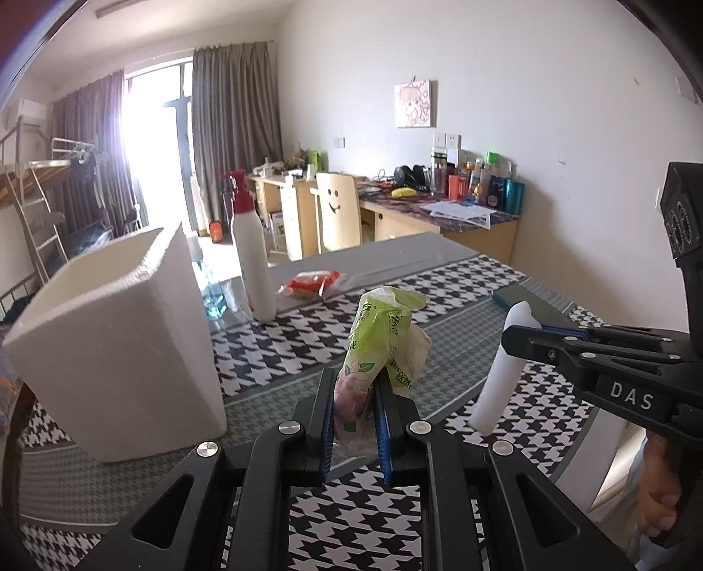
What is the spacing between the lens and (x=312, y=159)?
2.396 metres

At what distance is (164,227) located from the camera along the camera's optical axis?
0.742 ft

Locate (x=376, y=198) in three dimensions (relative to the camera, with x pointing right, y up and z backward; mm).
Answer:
(93, 444, -1056)

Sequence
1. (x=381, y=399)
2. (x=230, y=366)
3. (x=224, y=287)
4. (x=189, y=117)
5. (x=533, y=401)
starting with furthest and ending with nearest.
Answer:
(x=189, y=117) > (x=224, y=287) > (x=230, y=366) > (x=533, y=401) > (x=381, y=399)

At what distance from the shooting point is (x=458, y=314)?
1.200ft

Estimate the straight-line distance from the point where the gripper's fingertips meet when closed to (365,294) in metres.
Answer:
0.041

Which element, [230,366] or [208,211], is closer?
[230,366]

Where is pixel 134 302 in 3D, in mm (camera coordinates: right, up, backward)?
(-127, 2, -119)

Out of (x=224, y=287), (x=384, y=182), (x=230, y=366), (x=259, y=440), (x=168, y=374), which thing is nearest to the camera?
(x=259, y=440)

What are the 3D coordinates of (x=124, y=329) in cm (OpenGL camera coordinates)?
(-14.0, -1.4, -12.1)

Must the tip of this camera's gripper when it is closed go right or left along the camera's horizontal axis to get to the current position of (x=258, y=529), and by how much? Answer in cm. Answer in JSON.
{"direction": "left", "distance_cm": 2.0}

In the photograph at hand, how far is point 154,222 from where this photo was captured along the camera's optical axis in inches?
111.10

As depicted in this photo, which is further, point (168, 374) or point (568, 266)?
point (568, 266)

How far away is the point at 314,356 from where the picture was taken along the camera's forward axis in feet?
0.992

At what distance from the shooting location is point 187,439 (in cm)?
18.6

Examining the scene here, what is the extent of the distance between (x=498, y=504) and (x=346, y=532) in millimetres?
151

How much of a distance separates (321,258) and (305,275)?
12.0 cm

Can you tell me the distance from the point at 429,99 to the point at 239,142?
2.800 meters

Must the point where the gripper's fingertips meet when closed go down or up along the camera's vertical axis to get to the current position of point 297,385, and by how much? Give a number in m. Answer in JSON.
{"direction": "down", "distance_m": 0.047}

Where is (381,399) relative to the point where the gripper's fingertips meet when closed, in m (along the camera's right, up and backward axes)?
(0.011, 0.000, 0.033)

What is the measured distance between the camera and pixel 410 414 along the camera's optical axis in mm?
90

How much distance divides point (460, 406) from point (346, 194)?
1016mm

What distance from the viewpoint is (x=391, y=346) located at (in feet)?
0.388

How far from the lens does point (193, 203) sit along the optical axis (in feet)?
9.957

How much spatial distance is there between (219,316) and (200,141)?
353.2 centimetres

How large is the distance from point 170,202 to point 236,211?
369.8cm

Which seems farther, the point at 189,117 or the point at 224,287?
the point at 189,117
